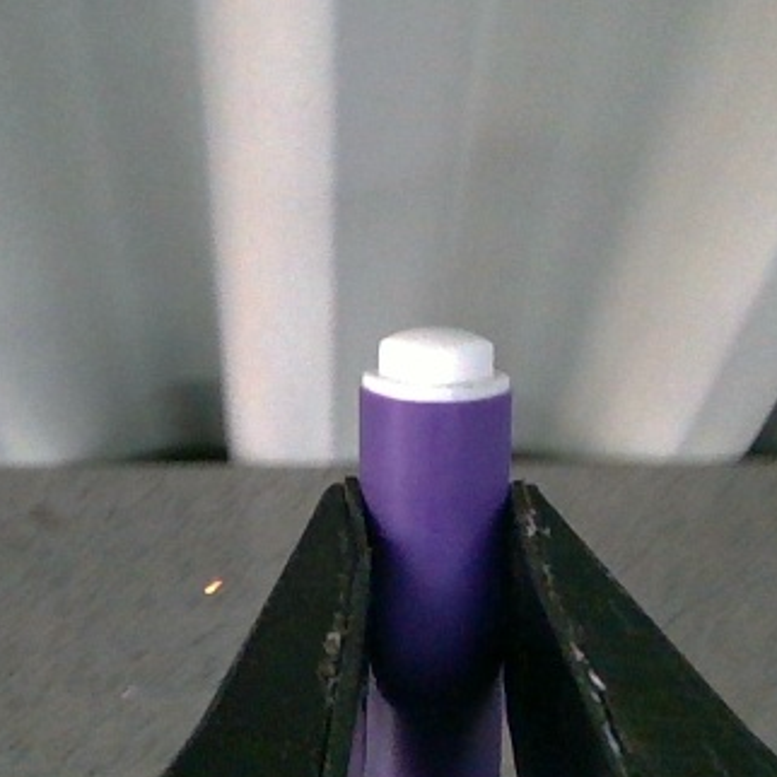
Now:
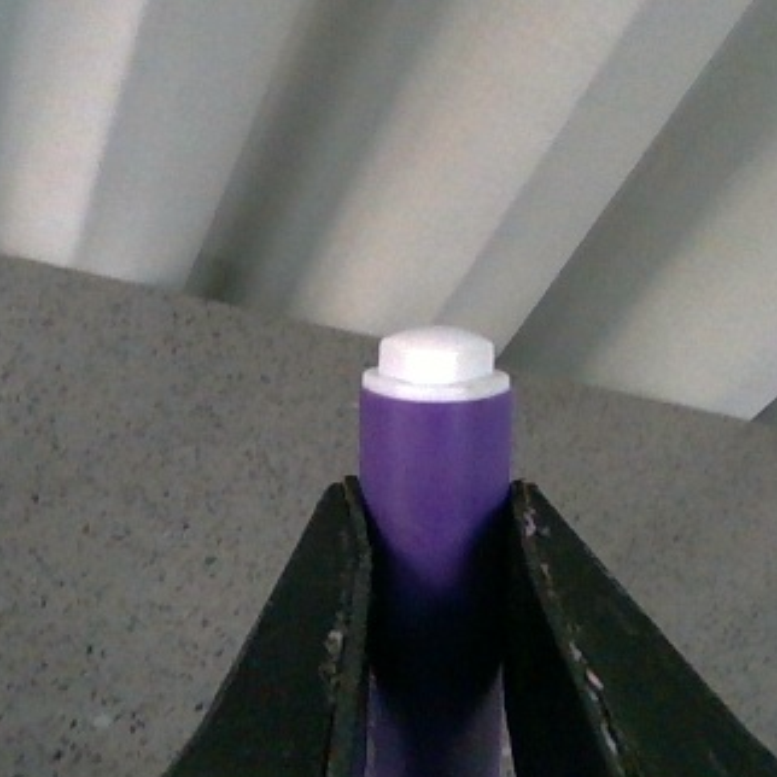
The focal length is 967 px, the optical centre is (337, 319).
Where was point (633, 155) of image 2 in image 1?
out of view
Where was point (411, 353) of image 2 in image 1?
moved
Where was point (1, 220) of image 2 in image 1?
[591, 425]
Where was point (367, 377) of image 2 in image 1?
moved
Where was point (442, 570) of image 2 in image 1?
moved
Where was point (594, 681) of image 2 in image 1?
on the gripper
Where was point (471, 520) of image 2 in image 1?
on the gripper
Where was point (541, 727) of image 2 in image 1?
on the gripper
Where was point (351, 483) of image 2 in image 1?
on the gripper
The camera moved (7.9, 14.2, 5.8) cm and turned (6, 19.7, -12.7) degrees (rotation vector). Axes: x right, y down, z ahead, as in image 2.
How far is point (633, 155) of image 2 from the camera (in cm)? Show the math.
Match in image 1: out of view, so can't triangulate
Estimated depth ≈ 38.3 cm
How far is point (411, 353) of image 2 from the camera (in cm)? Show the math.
Match in image 1: it moved, so can't triangulate
Estimated depth ≈ 9.3 cm
